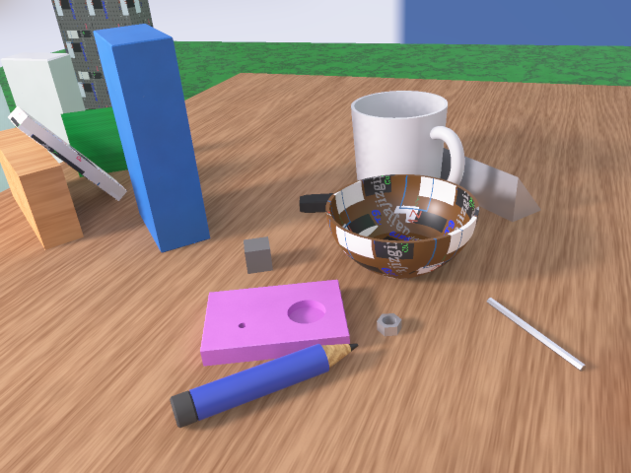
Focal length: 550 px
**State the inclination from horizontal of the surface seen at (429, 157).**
87°

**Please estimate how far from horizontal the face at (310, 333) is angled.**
1°

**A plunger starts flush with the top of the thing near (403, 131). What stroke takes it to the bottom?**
8 cm

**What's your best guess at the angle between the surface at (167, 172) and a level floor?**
90°

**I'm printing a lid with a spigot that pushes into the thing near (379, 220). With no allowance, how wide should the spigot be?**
10 cm

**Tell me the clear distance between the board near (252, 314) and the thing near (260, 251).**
3 cm

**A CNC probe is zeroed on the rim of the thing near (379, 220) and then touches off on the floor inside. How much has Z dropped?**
4 cm

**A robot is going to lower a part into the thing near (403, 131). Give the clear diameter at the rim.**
7 cm

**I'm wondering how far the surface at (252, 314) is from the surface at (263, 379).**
6 cm

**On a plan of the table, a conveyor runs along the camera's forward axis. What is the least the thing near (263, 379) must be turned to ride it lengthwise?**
67°

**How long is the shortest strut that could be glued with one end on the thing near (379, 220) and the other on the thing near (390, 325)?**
3 cm

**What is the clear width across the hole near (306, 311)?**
2 cm

